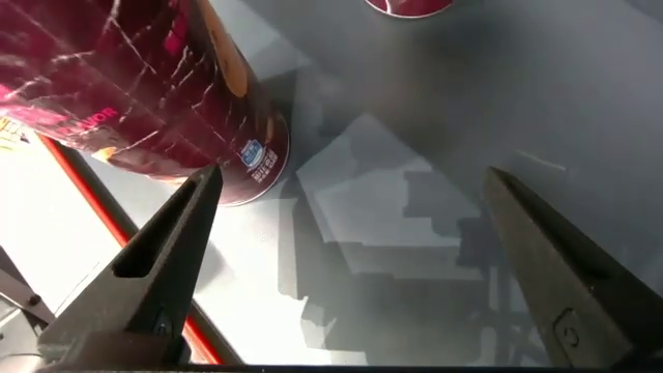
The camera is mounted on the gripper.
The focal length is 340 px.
Work out how far the spot at pixel (343, 342) is from the camera's viewpoint. (Unit: cm)
~17.1 cm

Distance of the spot at pixel (241, 304) from the lens (cm)?
~18.2 cm

Compute the depth of the spot at pixel (353, 97) in camera coordinates. (Unit: cm)
~20.6 cm

What is the distance between the camera and the spot at pixel (524, 166) (cm)?
~18.7 cm

Please report the distance between the lens and the spot at pixel (138, 104). (Unit: cm)
~8.9 cm

So how far away from us is the spot at pixel (368, 265) in this picture (cm)?
~18.0 cm

Are the camera and the spot at pixel (362, 190) separated by more than 26 cm?
No

